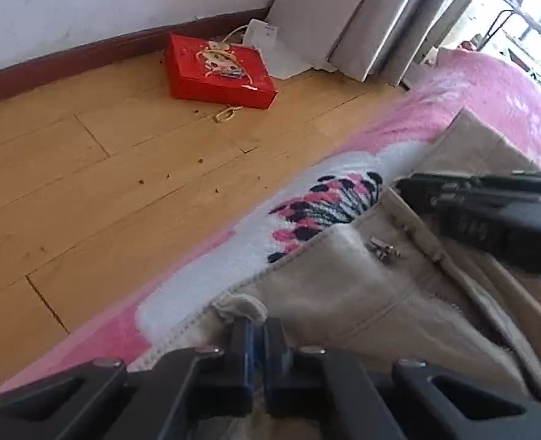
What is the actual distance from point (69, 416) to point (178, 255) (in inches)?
27.32

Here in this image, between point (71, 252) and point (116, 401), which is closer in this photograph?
point (116, 401)

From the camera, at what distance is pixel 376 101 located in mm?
1383

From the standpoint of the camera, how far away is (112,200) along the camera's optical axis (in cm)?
75.9

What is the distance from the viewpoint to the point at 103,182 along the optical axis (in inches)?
30.40

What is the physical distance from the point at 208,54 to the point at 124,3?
0.802 ft

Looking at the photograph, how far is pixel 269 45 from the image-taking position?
1.253 m

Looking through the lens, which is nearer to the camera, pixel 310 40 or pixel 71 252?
pixel 71 252

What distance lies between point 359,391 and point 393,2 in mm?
1277

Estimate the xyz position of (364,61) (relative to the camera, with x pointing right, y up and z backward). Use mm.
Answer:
(282, 471, -1296)

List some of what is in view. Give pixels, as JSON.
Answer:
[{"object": "beige trousers", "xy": [373, 293]}]

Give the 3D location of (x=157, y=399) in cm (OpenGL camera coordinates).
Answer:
(-2.1, -3.3, -7.9)

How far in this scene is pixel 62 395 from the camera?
8.0 centimetres

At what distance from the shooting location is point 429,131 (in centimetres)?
32.8

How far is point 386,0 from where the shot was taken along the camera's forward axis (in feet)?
3.750

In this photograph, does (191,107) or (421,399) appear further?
(191,107)

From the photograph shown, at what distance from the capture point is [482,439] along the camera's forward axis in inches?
2.44

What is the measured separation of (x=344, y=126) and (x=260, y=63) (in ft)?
0.921
